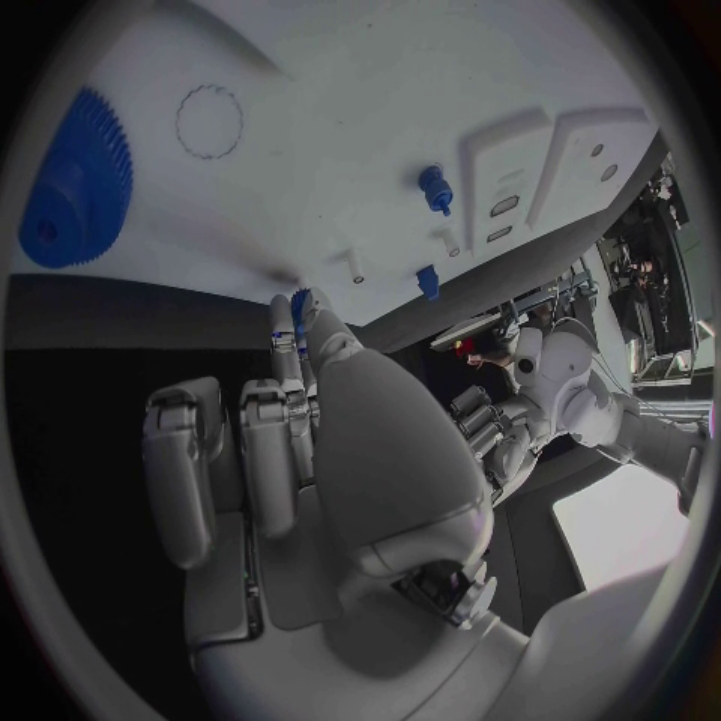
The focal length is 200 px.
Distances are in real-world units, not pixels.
How much distance lies between point <410, 307> and point <382, 138>, point to point?
25.2 centimetres
Tell me the distance from the viewpoint to point <443, 278>.
22.0 centimetres
So how far away from us is point <232, 274> in this picture?
10.7 centimetres
